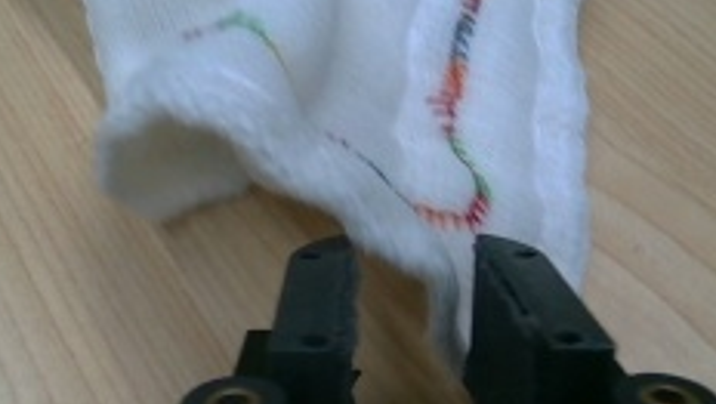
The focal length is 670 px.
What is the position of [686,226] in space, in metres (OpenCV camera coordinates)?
(0.071, 0.005, 0.145)

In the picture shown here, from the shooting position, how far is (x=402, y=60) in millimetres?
150

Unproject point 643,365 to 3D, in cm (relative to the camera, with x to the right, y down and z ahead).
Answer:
(5.5, 3.2, 12.7)

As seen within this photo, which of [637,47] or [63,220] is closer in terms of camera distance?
[63,220]

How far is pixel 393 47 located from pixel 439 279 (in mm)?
66

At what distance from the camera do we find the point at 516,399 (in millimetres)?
78

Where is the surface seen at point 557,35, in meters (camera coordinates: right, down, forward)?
(0.048, -0.040, 0.164)

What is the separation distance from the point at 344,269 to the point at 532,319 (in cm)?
2.6

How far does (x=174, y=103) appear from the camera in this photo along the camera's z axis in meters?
0.10

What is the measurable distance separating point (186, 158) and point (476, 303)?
0.05 metres

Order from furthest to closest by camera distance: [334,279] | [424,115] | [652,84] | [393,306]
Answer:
[652,84]
[424,115]
[393,306]
[334,279]

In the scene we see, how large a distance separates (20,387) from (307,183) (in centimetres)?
6.5

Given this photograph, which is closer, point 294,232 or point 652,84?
point 294,232

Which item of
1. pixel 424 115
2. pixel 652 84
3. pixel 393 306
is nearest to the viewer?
pixel 393 306

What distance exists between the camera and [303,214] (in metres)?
0.13

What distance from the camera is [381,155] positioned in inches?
5.05

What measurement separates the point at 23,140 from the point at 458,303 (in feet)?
0.32

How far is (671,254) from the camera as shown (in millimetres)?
141

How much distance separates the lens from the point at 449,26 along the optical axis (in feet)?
0.52

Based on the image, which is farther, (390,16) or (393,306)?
(390,16)

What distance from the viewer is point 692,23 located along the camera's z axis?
0.583 ft

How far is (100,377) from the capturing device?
0.12m

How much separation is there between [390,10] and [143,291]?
8.1cm
